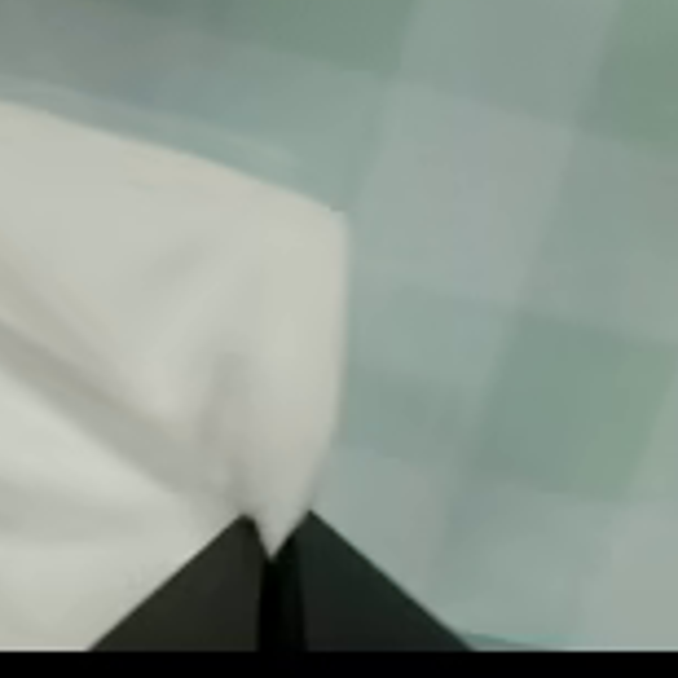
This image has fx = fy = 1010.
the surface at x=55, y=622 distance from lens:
230mm
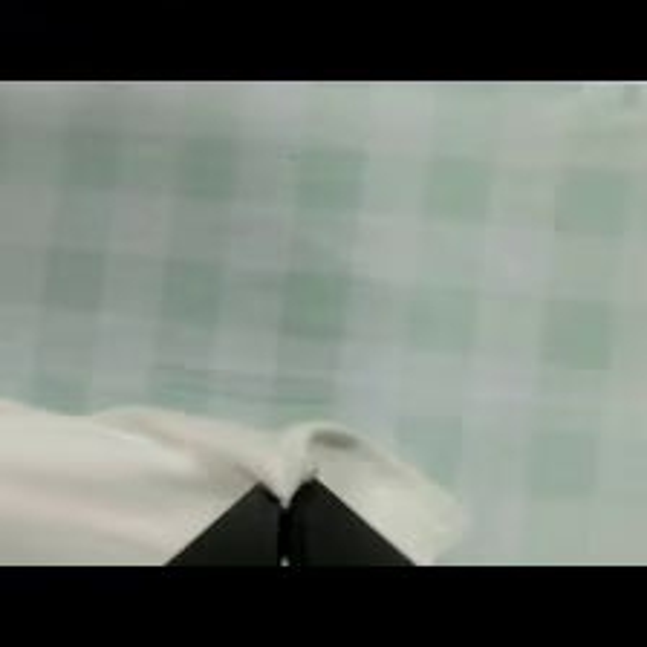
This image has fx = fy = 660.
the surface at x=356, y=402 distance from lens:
409mm
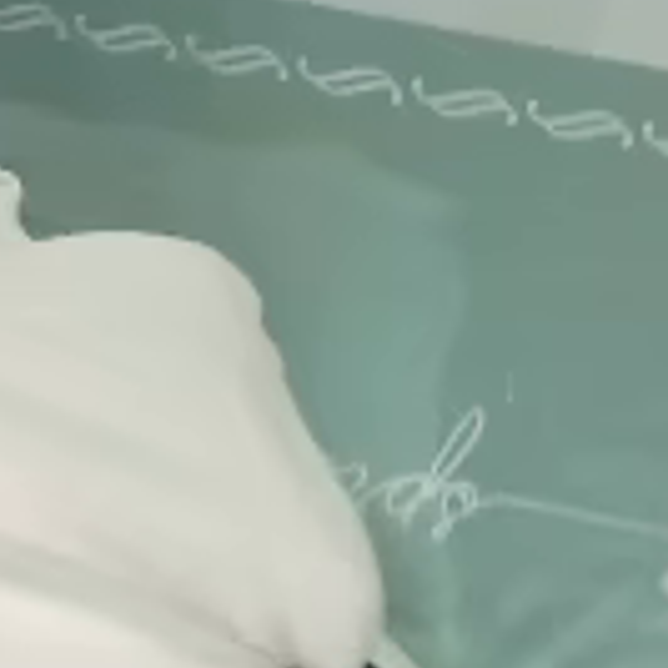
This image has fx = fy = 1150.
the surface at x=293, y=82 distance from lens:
366mm
